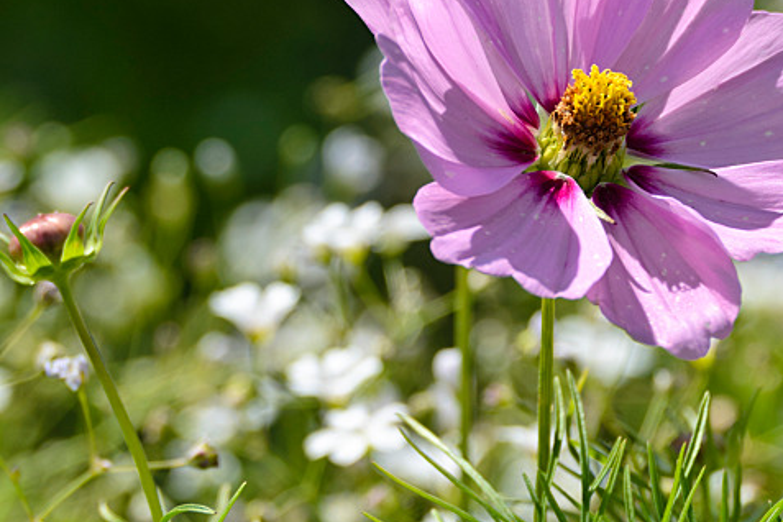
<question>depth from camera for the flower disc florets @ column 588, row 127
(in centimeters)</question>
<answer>28.4</answer>
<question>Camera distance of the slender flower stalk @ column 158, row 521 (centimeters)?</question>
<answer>26.5</answer>
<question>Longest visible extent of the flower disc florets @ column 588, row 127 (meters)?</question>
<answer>0.015</answer>
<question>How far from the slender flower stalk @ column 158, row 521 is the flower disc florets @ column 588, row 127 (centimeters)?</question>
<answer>7.5</answer>
